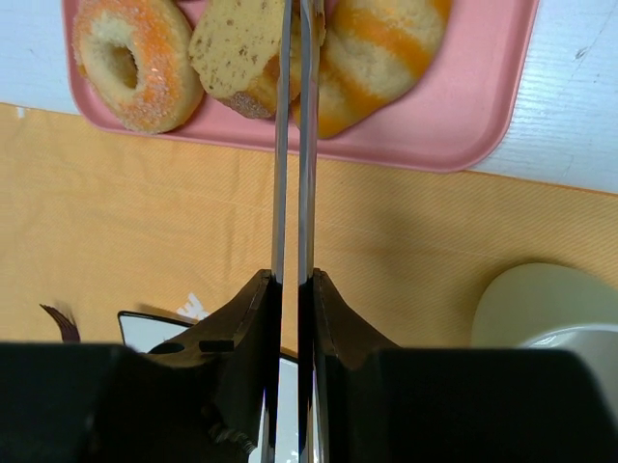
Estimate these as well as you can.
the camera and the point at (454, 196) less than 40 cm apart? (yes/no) yes
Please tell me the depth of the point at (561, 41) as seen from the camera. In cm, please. approx. 19 cm
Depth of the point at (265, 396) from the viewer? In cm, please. approx. 11 cm
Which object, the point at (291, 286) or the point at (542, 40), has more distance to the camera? the point at (291, 286)
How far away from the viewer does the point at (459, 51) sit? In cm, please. approx. 21 cm
